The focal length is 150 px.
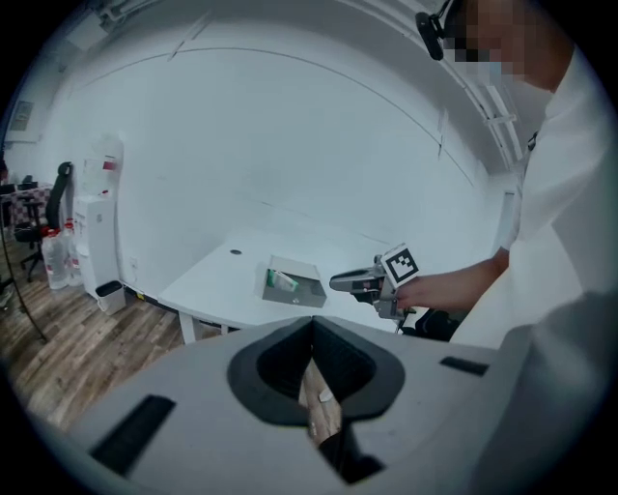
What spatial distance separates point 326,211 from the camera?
89.8cm

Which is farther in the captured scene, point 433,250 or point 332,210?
point 433,250

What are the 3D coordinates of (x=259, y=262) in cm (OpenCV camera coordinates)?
(-26.9, 8.8, 74.2)

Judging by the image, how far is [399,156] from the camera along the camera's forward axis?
877 mm

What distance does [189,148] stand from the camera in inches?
25.09

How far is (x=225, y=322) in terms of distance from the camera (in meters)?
0.35

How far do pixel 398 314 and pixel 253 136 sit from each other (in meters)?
1.05

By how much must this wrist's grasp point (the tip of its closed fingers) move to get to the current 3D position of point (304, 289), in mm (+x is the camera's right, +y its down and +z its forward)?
(-32, 137, 508)

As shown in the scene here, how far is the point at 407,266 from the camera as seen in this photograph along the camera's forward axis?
0.25 m

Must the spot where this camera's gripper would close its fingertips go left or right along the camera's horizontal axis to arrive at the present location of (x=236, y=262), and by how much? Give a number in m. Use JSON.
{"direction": "left", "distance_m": 0.365}

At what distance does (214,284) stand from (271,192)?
23.19 inches

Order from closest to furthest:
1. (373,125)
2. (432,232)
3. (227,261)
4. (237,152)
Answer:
(227,261), (237,152), (373,125), (432,232)

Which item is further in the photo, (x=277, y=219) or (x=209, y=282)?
(x=277, y=219)

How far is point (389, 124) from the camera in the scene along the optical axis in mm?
803

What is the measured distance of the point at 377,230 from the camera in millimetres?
991

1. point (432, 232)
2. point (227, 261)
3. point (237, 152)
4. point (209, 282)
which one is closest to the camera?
point (209, 282)

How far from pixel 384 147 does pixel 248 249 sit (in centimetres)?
115.2

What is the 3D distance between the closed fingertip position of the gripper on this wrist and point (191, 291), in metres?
0.47

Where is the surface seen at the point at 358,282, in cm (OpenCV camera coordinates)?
(10.4, 7.9, 29.9)

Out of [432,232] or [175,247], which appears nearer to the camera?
[175,247]

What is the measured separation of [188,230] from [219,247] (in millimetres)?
291

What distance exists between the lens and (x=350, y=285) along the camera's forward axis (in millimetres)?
309

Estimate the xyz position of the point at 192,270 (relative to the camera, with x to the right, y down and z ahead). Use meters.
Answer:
(-0.450, 0.093, 0.466)

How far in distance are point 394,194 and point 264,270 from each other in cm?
100.7

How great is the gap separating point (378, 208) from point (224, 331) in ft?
4.76

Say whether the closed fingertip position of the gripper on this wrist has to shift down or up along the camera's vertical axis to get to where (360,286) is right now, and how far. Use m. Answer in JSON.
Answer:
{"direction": "down", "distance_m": 0.035}

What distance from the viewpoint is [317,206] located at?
88.1 centimetres
